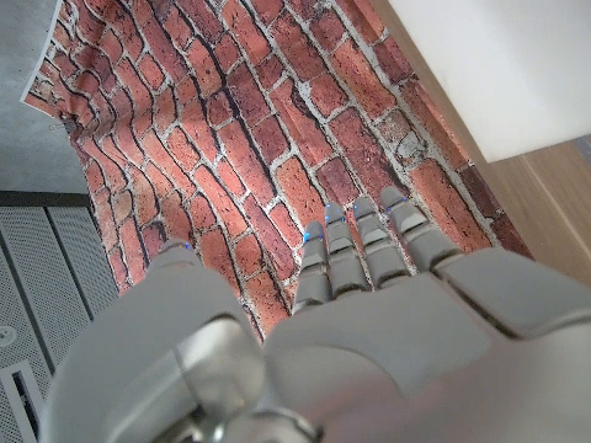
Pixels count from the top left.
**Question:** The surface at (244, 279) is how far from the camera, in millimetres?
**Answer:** ~603 mm

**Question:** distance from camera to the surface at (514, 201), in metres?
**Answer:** ~0.391 m

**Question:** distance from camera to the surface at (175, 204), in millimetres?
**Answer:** ~731 mm

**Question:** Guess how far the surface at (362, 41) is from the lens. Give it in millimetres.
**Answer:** ~547 mm

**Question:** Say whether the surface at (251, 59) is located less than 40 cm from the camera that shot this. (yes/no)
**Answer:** no

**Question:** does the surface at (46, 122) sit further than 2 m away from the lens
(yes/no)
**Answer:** no

